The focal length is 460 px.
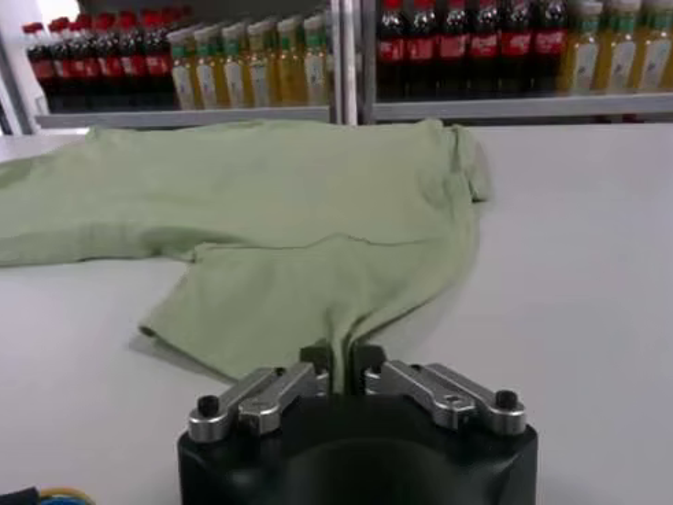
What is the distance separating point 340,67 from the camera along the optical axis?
1020 millimetres

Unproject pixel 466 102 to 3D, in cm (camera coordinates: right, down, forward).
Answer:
(31.1, -35.9, 109.2)

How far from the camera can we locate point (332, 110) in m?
1.079

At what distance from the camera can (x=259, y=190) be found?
45.9 centimetres

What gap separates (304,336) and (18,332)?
184 millimetres

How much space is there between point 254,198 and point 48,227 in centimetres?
18.4

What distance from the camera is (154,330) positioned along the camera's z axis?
0.266 meters

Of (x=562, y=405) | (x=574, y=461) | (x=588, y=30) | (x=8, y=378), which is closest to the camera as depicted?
(x=574, y=461)

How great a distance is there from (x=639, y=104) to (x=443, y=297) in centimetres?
103.5

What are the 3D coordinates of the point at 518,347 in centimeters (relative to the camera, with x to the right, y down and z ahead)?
(9.8, 5.1, 24.5)

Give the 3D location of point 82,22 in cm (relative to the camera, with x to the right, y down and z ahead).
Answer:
(-72.8, -65.8, 129.1)

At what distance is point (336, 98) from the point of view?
105.3 centimetres

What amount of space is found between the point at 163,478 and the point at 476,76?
3.667 feet

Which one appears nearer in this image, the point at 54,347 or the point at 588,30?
the point at 54,347

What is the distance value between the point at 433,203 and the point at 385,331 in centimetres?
16.8

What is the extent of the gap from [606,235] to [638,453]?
7.85 inches

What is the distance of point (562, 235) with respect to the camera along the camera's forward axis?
0.347 meters

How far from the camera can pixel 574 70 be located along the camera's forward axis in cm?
104.1

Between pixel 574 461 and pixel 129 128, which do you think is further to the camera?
pixel 129 128

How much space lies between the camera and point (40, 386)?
0.242 meters

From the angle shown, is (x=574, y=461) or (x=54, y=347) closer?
(x=574, y=461)

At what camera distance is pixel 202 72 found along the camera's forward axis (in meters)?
1.188

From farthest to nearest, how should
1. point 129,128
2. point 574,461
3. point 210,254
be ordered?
point 129,128
point 210,254
point 574,461
